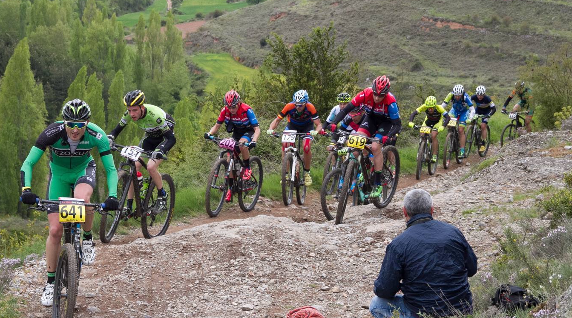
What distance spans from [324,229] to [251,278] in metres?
2.63

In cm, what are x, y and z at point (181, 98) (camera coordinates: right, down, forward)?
(-1229, -711, 7303)

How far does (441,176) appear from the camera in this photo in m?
15.7

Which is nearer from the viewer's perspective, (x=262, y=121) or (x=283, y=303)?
(x=283, y=303)

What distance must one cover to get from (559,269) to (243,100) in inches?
662

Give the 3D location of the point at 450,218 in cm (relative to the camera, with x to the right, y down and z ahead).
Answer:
(262, 94, 994)

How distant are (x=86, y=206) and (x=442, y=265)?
3325mm

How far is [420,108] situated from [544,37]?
63507 millimetres

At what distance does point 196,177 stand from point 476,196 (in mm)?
6346

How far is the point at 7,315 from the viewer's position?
5.88m

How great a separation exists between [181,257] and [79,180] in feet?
6.95

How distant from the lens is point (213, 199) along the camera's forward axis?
37.0 feet

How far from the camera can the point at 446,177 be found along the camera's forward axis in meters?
15.4

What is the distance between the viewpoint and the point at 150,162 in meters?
8.65

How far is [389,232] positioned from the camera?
9311 millimetres

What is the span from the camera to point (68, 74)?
76547 millimetres

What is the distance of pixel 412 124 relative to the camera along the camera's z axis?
14847mm

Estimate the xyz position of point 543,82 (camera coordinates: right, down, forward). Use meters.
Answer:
(8.24, -2.45, 20.09)

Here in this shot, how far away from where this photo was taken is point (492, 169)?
13215 mm

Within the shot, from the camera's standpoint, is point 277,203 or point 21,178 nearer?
point 21,178

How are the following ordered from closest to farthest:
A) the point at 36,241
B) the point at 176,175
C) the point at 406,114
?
1. the point at 36,241
2. the point at 176,175
3. the point at 406,114

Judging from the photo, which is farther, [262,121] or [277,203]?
[262,121]

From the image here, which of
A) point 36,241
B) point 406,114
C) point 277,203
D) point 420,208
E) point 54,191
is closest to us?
point 420,208
